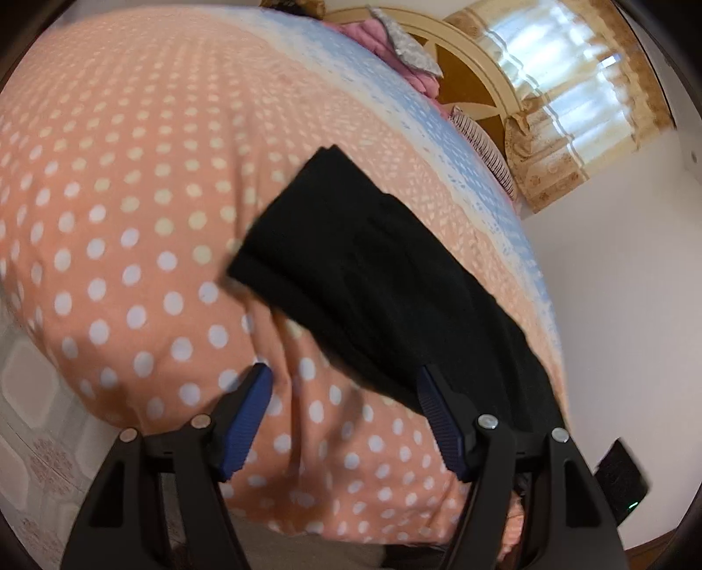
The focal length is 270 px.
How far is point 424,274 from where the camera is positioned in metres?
0.210

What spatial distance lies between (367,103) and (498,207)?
0.667m

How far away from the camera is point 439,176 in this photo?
42.6 centimetres

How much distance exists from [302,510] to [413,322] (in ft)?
0.467

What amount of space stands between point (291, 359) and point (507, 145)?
206.5 centimetres

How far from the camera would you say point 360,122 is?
30.9 centimetres

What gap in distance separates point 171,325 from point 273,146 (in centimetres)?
15.1

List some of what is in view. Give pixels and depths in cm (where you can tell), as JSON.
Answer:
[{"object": "peach polka-dot cover", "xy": [114, 184]}, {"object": "tiled floor", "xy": [31, 421]}, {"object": "black pants", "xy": [377, 281], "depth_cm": 17.6}]

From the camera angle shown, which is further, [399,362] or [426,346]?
[426,346]

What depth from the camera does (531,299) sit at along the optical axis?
24.09 inches

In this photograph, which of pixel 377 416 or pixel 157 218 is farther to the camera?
pixel 377 416

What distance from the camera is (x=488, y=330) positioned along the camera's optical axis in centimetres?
26.8

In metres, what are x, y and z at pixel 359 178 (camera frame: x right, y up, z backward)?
(0.014, 0.098, -0.200)

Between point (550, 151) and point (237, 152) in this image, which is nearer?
point (237, 152)

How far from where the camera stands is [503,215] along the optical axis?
32.16 inches

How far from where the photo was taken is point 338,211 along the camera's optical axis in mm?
174

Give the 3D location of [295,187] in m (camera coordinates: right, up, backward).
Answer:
(-0.030, 0.072, -0.160)

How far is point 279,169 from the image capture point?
0.565ft
